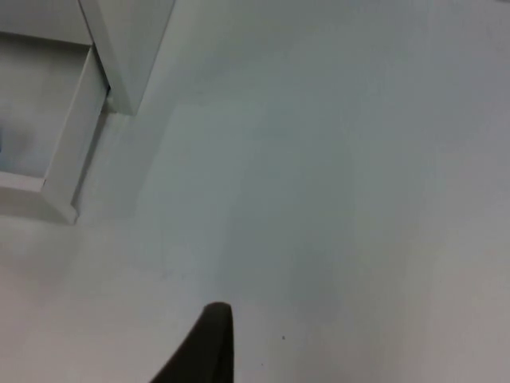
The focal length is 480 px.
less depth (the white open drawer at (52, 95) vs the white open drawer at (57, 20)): the white open drawer at (57, 20)
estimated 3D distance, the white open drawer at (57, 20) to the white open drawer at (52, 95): 11 cm
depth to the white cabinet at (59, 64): 48 cm
